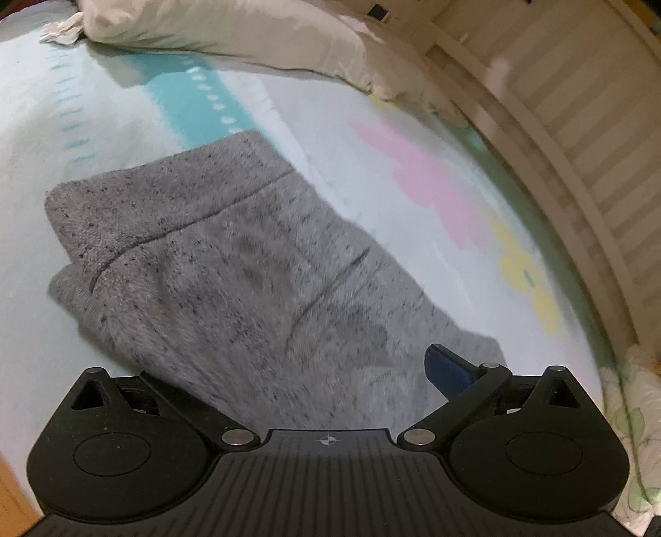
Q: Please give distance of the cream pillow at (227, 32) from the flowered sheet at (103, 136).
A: 23.0 cm
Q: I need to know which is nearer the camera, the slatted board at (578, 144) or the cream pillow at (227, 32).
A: The cream pillow
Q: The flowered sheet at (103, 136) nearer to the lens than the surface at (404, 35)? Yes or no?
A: Yes
